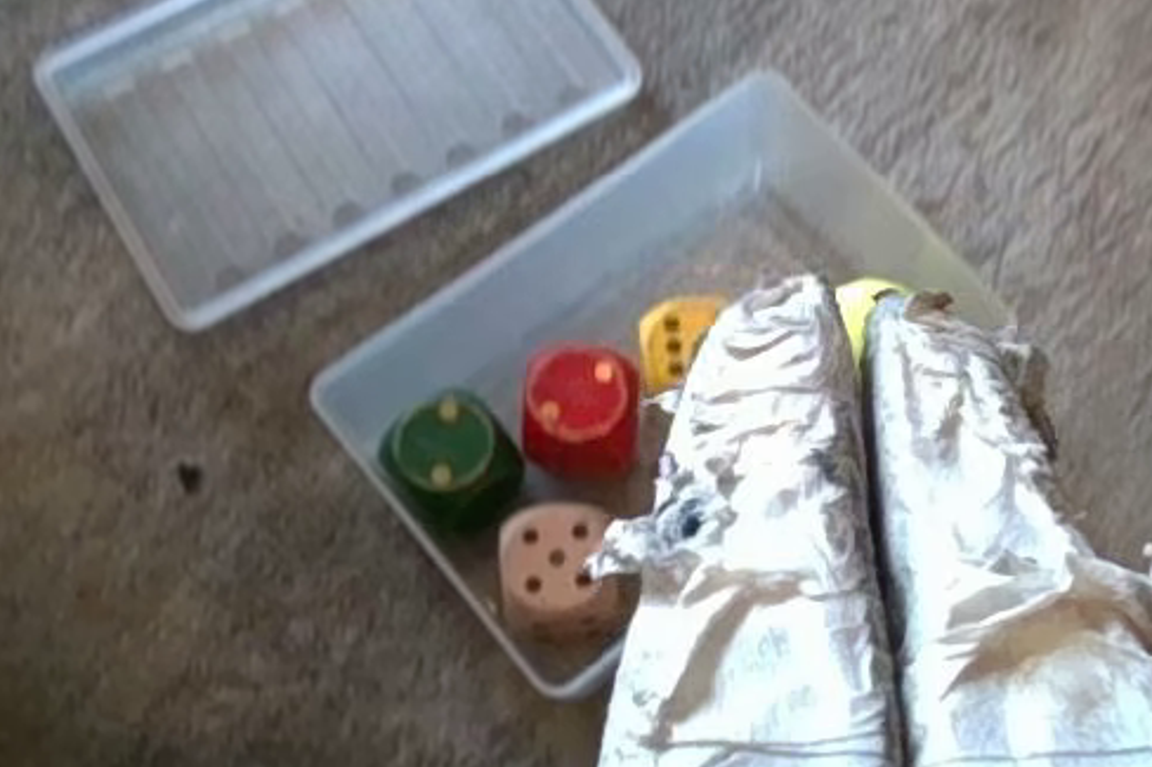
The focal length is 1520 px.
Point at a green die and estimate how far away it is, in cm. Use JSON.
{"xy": [447, 451], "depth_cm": 67.9}
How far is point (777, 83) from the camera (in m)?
0.73
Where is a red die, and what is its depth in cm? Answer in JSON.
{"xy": [584, 388], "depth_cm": 69.3}
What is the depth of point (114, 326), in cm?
75.8
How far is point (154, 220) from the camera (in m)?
0.78
